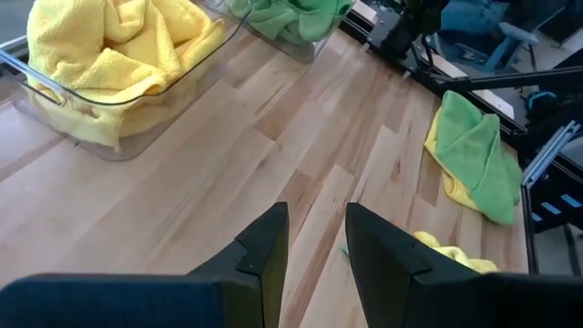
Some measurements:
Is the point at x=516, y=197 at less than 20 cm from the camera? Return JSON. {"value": false}
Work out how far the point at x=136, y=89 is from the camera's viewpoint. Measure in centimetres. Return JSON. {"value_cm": 25.5}
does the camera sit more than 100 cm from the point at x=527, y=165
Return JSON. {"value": false}
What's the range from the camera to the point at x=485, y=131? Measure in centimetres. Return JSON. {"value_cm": 57.5}
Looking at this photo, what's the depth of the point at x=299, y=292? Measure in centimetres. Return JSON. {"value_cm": 31.9}
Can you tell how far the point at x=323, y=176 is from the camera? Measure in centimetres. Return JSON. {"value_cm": 41.6}
